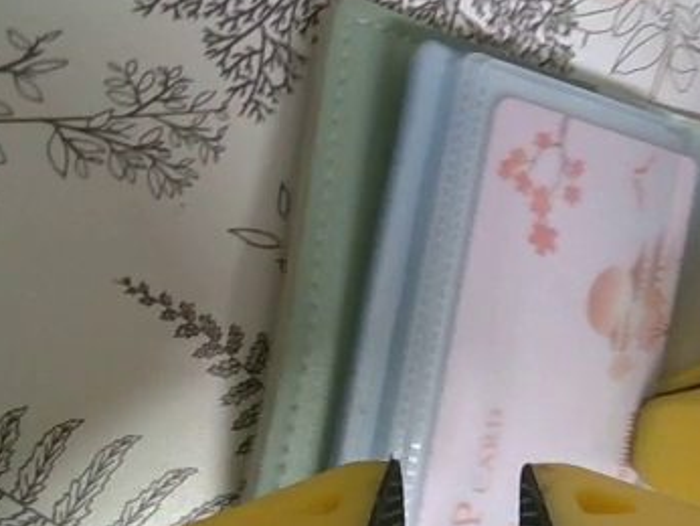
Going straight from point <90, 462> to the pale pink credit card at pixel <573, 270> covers 0.081m.
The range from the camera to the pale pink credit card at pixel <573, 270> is 0.134m.
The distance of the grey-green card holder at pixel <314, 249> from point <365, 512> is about 0.050m.
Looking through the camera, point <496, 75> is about 0.121m away.
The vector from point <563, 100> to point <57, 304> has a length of 0.083m.
